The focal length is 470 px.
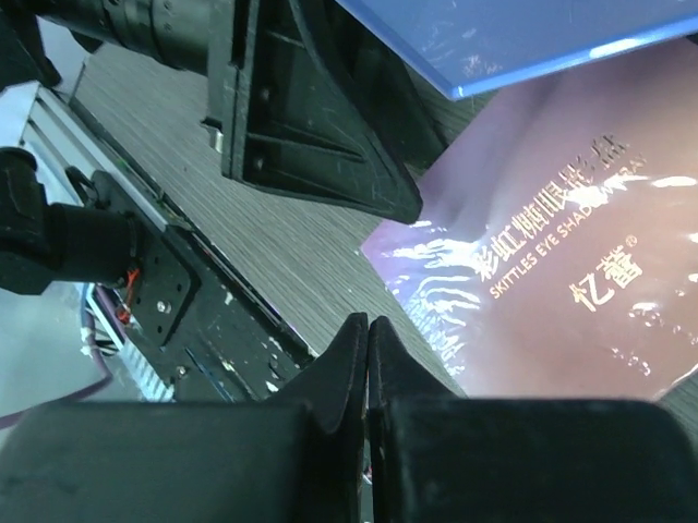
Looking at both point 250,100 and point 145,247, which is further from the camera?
point 145,247

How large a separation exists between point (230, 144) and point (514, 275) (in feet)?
0.447

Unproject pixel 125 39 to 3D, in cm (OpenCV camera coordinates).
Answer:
(-10.0, -10.0, 21.7)

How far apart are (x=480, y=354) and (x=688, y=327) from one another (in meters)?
0.085

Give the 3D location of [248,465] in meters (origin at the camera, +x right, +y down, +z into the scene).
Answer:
(-0.007, 0.014, 0.032)

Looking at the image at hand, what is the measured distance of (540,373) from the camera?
0.202 m

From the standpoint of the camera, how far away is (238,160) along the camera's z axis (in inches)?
7.74

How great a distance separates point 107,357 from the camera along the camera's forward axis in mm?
436

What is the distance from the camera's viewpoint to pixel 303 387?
0.086 m

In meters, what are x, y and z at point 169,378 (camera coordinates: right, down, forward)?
(-0.139, 0.092, 0.374)

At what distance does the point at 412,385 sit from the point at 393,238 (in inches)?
6.86

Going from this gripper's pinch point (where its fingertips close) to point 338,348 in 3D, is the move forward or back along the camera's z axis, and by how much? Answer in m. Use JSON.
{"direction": "back", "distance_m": 0.039}

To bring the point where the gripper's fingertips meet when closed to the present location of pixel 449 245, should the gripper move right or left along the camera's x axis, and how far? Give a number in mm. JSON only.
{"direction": "right", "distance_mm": 45}

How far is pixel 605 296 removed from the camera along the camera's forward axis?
18.9cm

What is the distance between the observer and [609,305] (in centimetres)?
18.8

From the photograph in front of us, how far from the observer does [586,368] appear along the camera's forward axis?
191 mm

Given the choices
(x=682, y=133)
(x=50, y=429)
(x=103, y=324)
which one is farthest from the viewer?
(x=103, y=324)

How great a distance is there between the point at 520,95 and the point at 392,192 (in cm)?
8.4

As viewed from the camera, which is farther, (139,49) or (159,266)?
(159,266)

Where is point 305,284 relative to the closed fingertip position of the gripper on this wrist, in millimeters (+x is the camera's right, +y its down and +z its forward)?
(-33, -5, 158)

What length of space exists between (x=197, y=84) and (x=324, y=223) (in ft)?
0.628

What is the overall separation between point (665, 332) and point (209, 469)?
196 mm

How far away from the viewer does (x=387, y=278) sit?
0.839 ft

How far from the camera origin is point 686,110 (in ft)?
0.595

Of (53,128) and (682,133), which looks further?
(53,128)

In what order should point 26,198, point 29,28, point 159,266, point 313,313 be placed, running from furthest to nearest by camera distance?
point 159,266, point 26,198, point 313,313, point 29,28

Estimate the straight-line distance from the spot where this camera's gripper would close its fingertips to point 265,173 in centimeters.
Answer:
9.3
